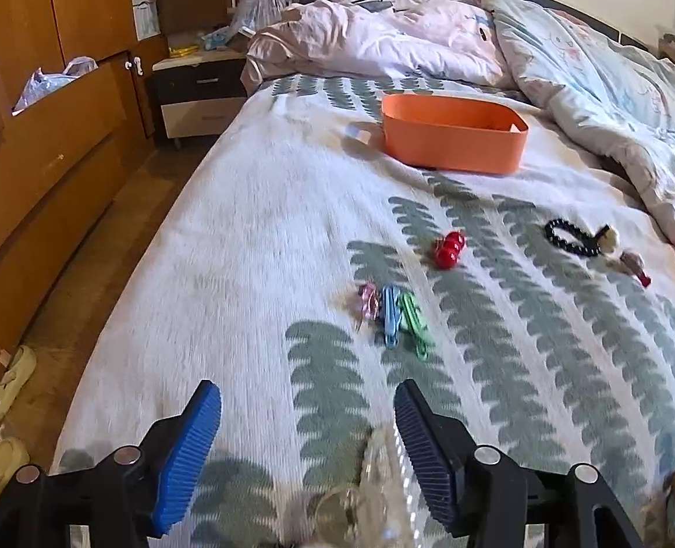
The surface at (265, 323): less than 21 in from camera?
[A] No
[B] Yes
[B] Yes
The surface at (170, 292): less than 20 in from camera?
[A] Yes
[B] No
[A] Yes
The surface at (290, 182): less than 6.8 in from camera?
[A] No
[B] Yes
[A] No
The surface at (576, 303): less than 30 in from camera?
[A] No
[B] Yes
[B] Yes
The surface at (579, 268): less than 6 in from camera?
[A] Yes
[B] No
[B] No
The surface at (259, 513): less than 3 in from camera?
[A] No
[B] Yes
[A] No
